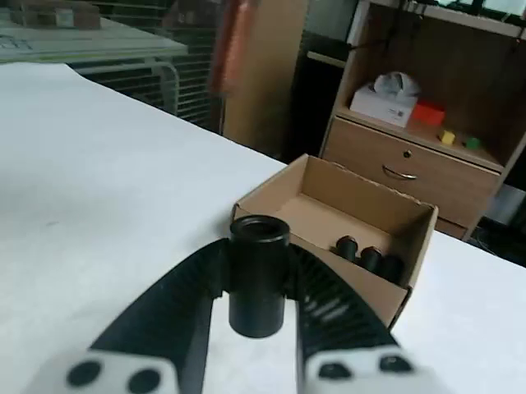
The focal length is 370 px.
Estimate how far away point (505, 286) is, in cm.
37.6
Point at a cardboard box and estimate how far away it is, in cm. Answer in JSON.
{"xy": [325, 203], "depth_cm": 43.5}
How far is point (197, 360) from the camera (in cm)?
9.3
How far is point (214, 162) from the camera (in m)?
0.474
